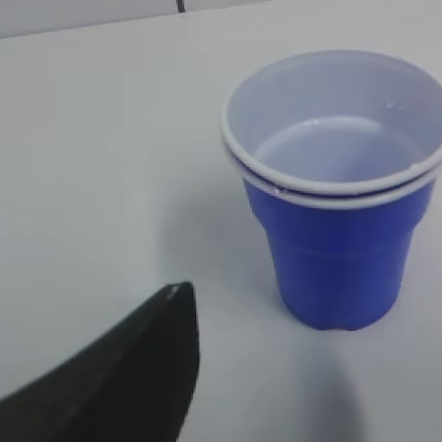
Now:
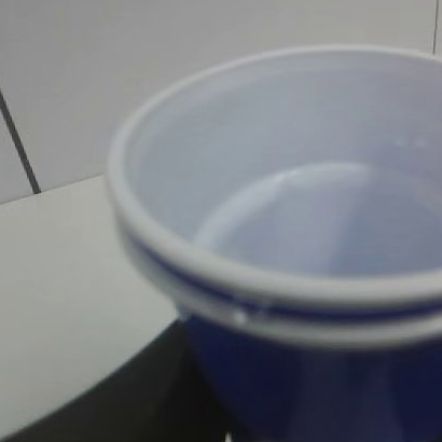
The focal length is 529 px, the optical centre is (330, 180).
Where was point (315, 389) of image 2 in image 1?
moved
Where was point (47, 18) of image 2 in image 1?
out of view
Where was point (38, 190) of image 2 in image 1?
[183, 9]
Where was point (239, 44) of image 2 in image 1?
out of view
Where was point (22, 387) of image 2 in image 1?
[165, 175]
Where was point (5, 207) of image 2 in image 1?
[151, 20]
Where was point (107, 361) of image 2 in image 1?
hidden
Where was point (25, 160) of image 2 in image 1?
out of view
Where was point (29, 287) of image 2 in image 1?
[173, 92]
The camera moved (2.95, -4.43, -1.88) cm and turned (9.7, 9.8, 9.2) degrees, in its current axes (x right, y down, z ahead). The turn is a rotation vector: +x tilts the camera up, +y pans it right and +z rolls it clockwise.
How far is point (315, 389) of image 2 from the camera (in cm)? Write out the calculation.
In image 1: it moved, so can't triangulate
Estimated depth ~ 7.2 cm
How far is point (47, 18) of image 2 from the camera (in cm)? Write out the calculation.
In image 1: out of view, so can't triangulate
Estimated depth ~ 36.0 cm
